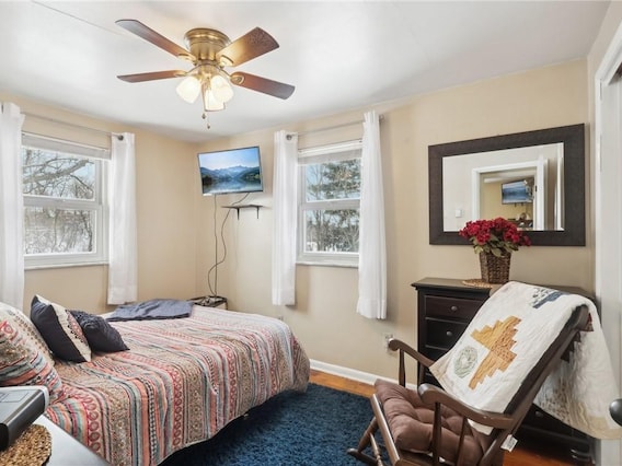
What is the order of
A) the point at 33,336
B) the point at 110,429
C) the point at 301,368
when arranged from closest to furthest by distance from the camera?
1. the point at 110,429
2. the point at 33,336
3. the point at 301,368

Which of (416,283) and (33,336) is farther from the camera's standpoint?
(416,283)

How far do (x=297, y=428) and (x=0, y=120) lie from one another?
314 cm

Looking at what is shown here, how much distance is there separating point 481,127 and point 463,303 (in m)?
1.33

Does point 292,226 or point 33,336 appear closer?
point 33,336

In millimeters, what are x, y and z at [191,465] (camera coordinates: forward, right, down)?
(1780, -648, 1253)

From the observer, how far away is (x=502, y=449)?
1.29 meters

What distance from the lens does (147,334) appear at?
226 cm

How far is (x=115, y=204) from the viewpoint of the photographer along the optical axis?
3.26 m

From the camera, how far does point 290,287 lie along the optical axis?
331 cm

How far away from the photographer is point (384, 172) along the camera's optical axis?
9.71 feet

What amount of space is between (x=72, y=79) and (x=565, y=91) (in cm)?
341

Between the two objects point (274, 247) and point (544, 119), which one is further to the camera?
point (274, 247)

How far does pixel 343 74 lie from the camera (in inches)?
95.0

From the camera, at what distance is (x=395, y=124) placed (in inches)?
114

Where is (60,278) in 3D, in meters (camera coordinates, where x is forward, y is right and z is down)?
(2.92, -2.25, 0.41)

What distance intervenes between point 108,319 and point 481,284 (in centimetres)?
282

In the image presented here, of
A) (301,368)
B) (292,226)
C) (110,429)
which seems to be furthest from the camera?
(292,226)

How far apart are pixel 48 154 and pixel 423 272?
346cm

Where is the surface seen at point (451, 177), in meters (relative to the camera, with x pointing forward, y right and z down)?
(2.66, 1.09, -0.43)

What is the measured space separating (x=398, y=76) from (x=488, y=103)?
2.32ft

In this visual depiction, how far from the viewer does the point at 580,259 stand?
223 centimetres

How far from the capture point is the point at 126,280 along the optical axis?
3.27m
